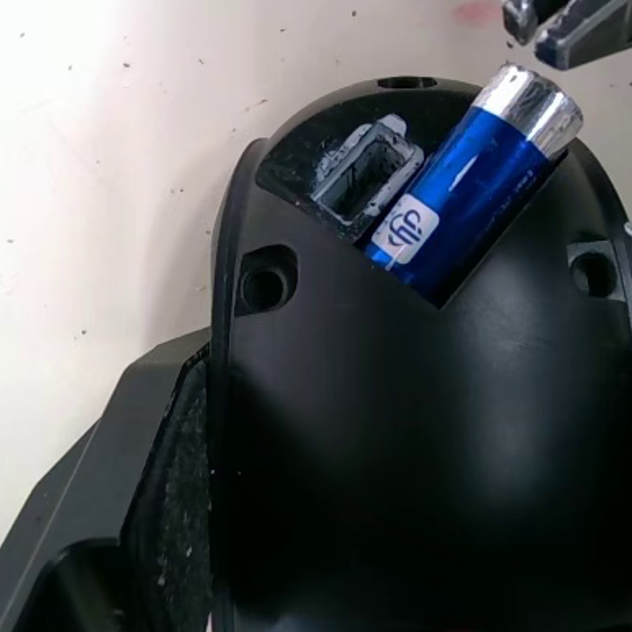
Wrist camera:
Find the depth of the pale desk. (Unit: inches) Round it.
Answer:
4 in
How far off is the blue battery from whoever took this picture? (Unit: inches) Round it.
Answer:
3 in
